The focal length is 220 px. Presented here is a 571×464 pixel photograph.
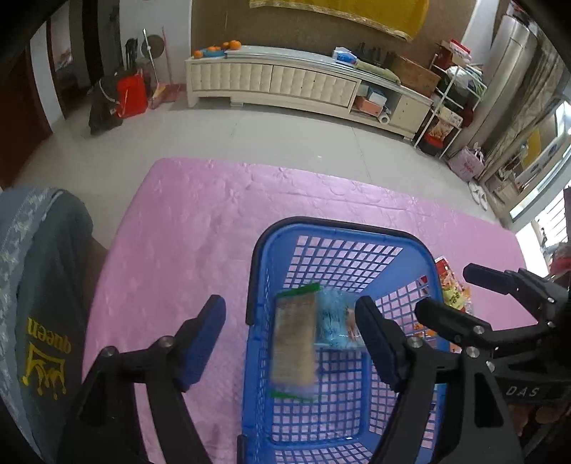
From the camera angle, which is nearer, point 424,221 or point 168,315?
point 168,315

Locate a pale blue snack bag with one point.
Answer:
(334, 321)

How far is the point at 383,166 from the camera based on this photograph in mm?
1184

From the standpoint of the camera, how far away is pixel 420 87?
3.447 feet

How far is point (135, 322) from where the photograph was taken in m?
0.217

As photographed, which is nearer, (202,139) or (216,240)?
(216,240)

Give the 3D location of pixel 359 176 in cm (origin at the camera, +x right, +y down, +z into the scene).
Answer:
(37.4, -33.0, 108.8)

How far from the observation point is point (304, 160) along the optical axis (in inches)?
42.24

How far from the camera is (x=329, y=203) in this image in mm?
369

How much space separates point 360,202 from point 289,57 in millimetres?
1151

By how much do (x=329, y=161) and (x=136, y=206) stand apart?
3.287ft

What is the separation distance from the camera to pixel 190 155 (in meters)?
0.977

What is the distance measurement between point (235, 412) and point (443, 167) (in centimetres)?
194.3

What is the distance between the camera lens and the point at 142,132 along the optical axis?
1.035 metres

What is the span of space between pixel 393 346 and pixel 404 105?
1649mm

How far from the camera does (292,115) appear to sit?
1.287m

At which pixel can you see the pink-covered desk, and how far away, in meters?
(186, 228), 0.299 meters

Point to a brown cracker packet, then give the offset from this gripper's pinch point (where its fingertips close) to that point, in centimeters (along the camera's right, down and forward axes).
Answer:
[294,343], offset (0.6, 7.0, 7.2)

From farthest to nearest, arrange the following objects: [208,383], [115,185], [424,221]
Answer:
1. [115,185]
2. [424,221]
3. [208,383]

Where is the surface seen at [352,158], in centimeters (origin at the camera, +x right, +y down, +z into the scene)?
(36.2, -46.1, 115.5)
